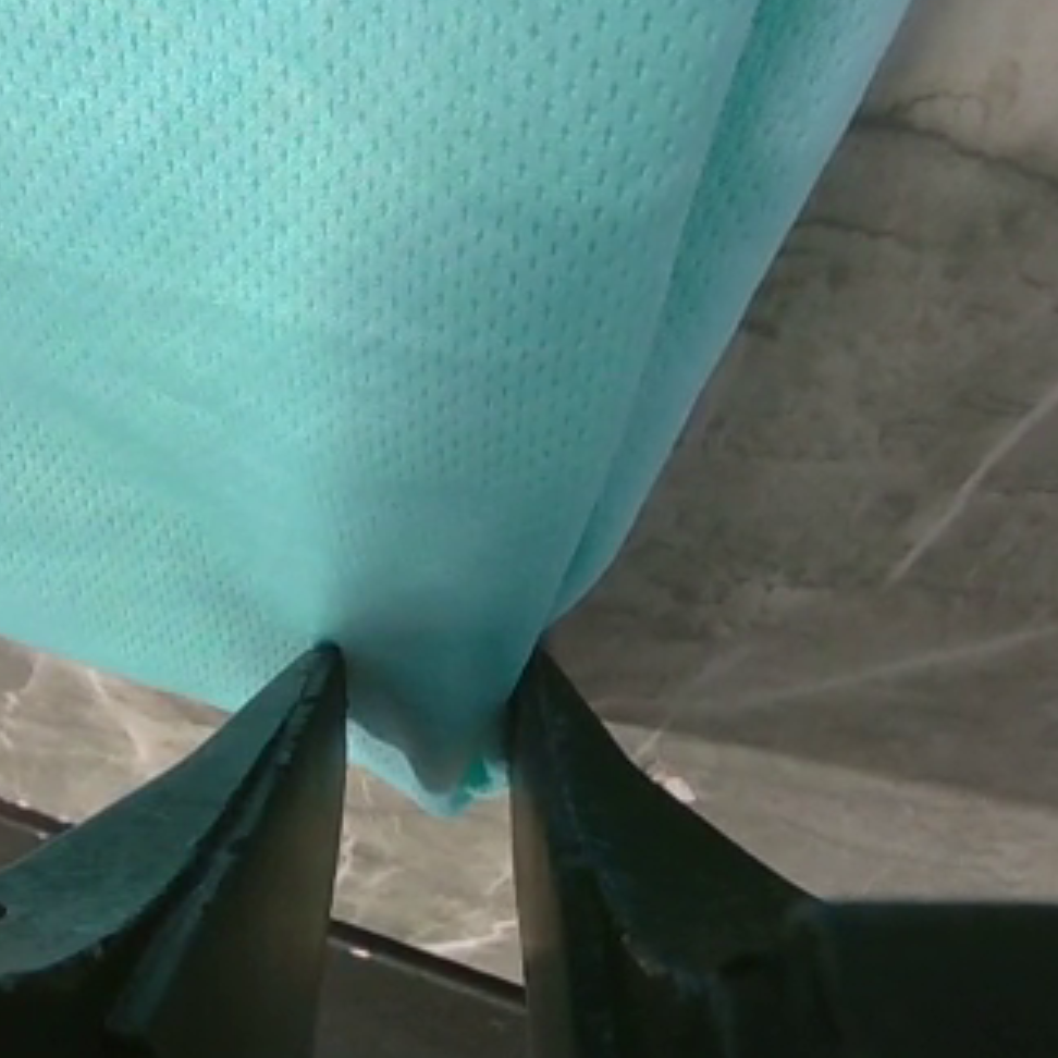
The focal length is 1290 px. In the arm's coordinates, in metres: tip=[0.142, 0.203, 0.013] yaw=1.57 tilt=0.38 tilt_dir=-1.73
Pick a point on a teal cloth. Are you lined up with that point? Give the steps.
Teal cloth: pixel (158, 210)
Where the gripper would land: (424, 682)
Offset right in the picture ≈ -0.020 m
Offset up in the picture ≈ 0.061 m
Picture right, in the arm's axes = (cos(yaw), sin(yaw)) = (cos(1.57), sin(1.57)) = (0.001, 1.000)
Picture up, in the arm's axes = (-sin(yaw), cos(yaw)) = (-1.000, 0.001)
Move = offset right × picture right + offset up × picture up = -0.020 × (0.001, 1.000) + 0.061 × (-1.000, 0.001) = (-0.061, -0.020) m
New position = tip + move = (0.142, 0.203) + (-0.061, -0.020) = (0.081, 0.183) m
Distance to move = √((-0.061)² + (-0.020)²) = 0.064 m
Lined up (within 0.02 m)? 0.064 ≥ 0.02, so no
